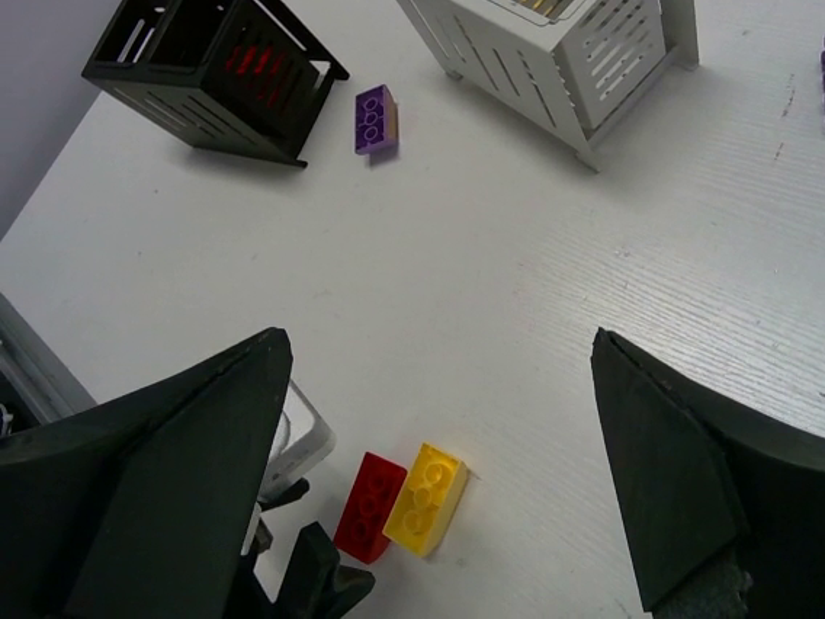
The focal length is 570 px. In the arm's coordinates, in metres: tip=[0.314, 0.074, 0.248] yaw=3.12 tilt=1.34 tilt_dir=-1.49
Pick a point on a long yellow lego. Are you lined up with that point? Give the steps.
Long yellow lego: pixel (424, 509)
Spot straight below the gripper: (611, 453)
Gap right in the picture ≈ -0.117 m
Gap up in the picture ≈ -0.031 m
Picture right, in the arm's axes = (cos(yaw), sin(yaw)) = (cos(3.12), sin(3.12)) = (-1.000, 0.022)
Picture up, in the arm's axes = (-sin(yaw), cos(yaw)) = (-0.022, -1.000)
Move = gap right × picture right + gap up × picture up = -0.117 × (-1.000, 0.022) + (-0.031) × (-0.022, -1.000) = (0.118, 0.028) m
Target = tip + move = (0.314, 0.074) + (0.118, 0.028) = (0.432, 0.102) m
Distance to move = √(0.118² + 0.028²) = 0.121 m
Lined up (within 0.02 m)? 0.121 ≥ 0.02, so no
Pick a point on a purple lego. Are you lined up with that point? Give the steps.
Purple lego: pixel (375, 109)
Spot straight below the gripper: (611, 453)
Gap right in the picture ≈ -0.172 m
Gap up in the picture ≈ 0.299 m
Picture right, in the arm's axes = (cos(yaw), sin(yaw)) = (cos(3.12), sin(3.12)) = (-1.000, 0.022)
Picture up, in the arm's axes = (-sin(yaw), cos(yaw)) = (-0.022, -1.000)
Move = gap right × picture right + gap up × picture up = -0.172 × (-1.000, 0.022) + 0.299 × (-0.022, -1.000) = (0.165, -0.303) m
Target = tip + move = (0.314, 0.074) + (0.165, -0.303) = (0.479, -0.229) m
Distance to move = √(0.165² + (-0.303)²) = 0.345 m
Lined up (within 0.02 m)? 0.345 ≥ 0.02, so no
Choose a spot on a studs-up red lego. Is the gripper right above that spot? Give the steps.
Studs-up red lego: pixel (379, 481)
Spot straight below the gripper: (611, 453)
Gap right in the picture ≈ -0.154 m
Gap up in the picture ≈ -0.013 m
Picture right, in the arm's axes = (cos(yaw), sin(yaw)) = (cos(3.12), sin(3.12)) = (-1.000, 0.022)
Picture up, in the arm's axes = (-sin(yaw), cos(yaw)) = (-0.022, -1.000)
Move = gap right × picture right + gap up × picture up = -0.154 × (-1.000, 0.022) + (-0.013) × (-0.022, -1.000) = (0.154, 0.010) m
Target = tip + move = (0.314, 0.074) + (0.154, 0.010) = (0.468, 0.084) m
Distance to move = √(0.154² + 0.010²) = 0.154 m
Lined up (within 0.02 m)? 0.154 ≥ 0.02, so no
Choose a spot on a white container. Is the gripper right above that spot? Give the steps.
White container: pixel (562, 16)
Spot straight below the gripper: (611, 453)
Gap right in the picture ≈ 0.022 m, ignoring height (the point only appears left of the landing spot because of the viewpoint)
Gap up in the picture ≈ 0.209 m
Picture right, in the arm's axes = (cos(yaw), sin(yaw)) = (cos(3.12), sin(3.12)) = (-1.000, 0.022)
Picture up, in the arm's axes = (-sin(yaw), cos(yaw)) = (-0.022, -1.000)
Move = gap right × picture right + gap up × picture up = 0.022 × (-1.000, 0.022) + 0.209 × (-0.022, -1.000) = (-0.027, -0.209) m
Target = tip + move = (0.314, 0.074) + (-0.027, -0.209) = (0.287, -0.135) m
Distance to move = √((-0.027)² + (-0.209)²) = 0.211 m
Lined up (within 0.02 m)? 0.211 ≥ 0.02, so no
